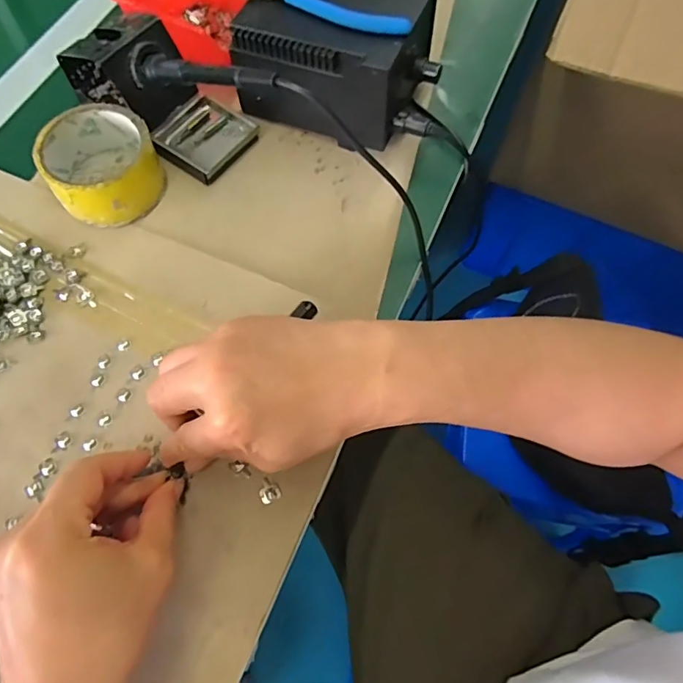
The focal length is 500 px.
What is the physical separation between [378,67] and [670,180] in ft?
2.250

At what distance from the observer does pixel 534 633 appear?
0.413 m

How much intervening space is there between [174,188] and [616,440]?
37.9cm

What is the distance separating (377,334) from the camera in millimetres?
285

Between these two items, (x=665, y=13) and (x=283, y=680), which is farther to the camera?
(x=283, y=680)

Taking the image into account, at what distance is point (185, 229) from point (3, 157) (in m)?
0.182

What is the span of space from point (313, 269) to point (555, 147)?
2.235 ft

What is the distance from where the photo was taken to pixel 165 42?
1.329ft

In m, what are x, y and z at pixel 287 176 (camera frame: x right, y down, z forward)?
(-0.047, -0.144, 0.433)

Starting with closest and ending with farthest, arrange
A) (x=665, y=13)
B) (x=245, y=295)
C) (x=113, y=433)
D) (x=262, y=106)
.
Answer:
1. (x=113, y=433)
2. (x=245, y=295)
3. (x=262, y=106)
4. (x=665, y=13)

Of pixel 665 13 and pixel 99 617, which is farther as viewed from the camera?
pixel 665 13

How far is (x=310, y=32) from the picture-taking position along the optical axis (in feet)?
1.246

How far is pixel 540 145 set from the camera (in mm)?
895

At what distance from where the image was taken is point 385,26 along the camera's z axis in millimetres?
370

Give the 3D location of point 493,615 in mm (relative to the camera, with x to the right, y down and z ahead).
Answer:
(122, 222, 422)

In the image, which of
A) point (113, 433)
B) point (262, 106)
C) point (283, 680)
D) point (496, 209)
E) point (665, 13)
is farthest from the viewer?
point (496, 209)

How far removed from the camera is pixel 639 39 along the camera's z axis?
0.556 meters

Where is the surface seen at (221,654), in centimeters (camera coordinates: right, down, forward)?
(-7.1, 18.3, 29.7)

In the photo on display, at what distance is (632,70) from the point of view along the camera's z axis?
531mm

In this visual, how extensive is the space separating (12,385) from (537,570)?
437mm

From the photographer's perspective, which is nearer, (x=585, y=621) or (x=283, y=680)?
(x=585, y=621)

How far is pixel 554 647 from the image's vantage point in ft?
1.339

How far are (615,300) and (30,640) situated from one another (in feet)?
3.766
